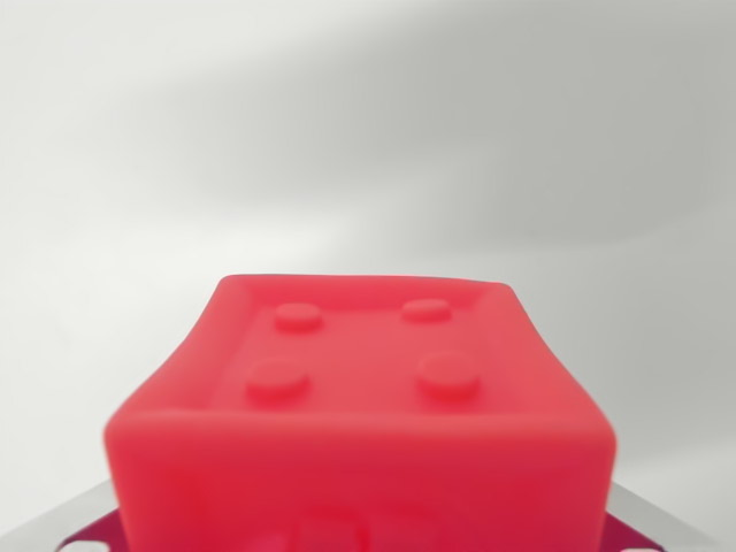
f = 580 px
The depth of pixel column 101, row 93 is 20.2 cm.
With pixel column 489, row 380 set to zero depth, pixel column 708, row 175 sits at 13.5 cm.
The 3D distance between pixel column 232, row 161 and pixel column 489, row 380 comes to 16.0 cm.
Measured from the camera, pixel column 613, row 116 is 20.2 cm away.
